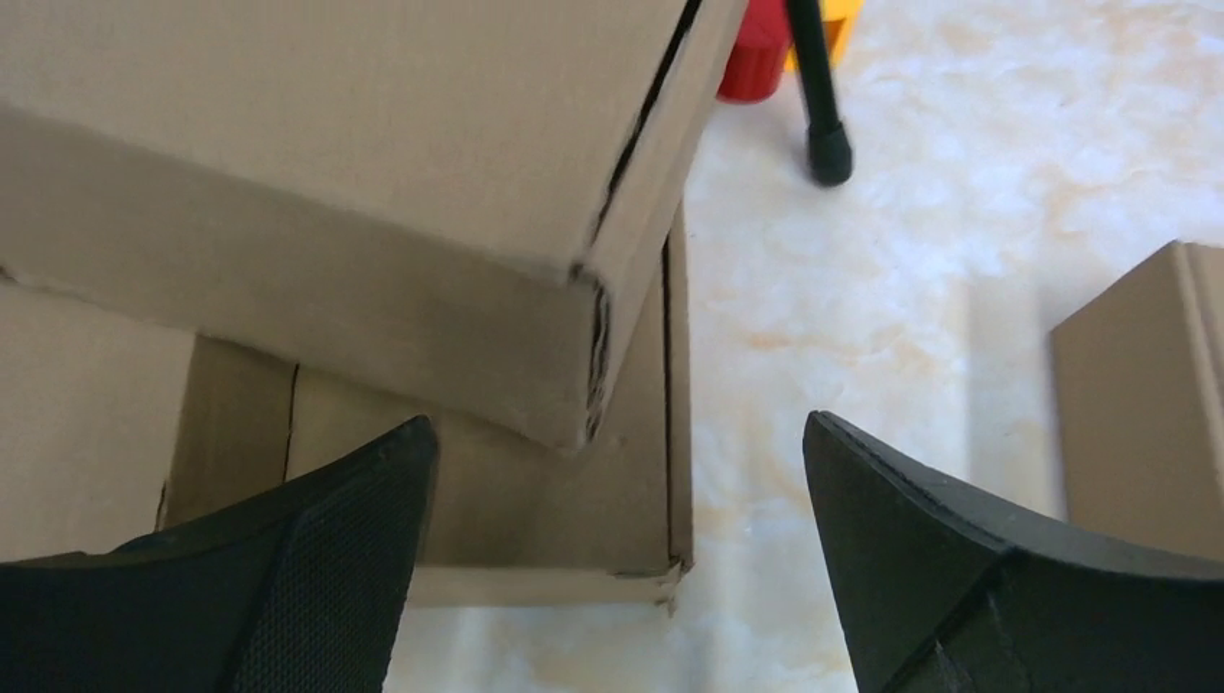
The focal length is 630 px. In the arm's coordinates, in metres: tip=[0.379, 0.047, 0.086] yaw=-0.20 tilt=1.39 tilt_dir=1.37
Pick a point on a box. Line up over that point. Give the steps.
Box: pixel (1136, 347)
Spot straight below the gripper: (621, 441)
Error right in the picture: about 0.159 m
Error up in the picture: about 0.036 m
Picture right, in the arm's axes = (cos(yaw), sin(yaw)) = (cos(-0.20), sin(-0.20)) = (0.980, -0.199)
Picture up, in the arm's axes = (-sin(yaw), cos(yaw)) = (0.199, 0.980)
Move = error right * picture right + error up * picture up = 0.159 * (0.980, -0.199) + 0.036 * (0.199, 0.980) = (0.163, 0.004) m
New position = tip + move = (0.379, 0.047) + (0.163, 0.004) = (0.542, 0.051) m
Distance to move = sqrt(0.163^2 + 0.004^2) = 0.163 m
Lined up to begin with (within 0.02 m)? 0.163 >= 0.02, so no
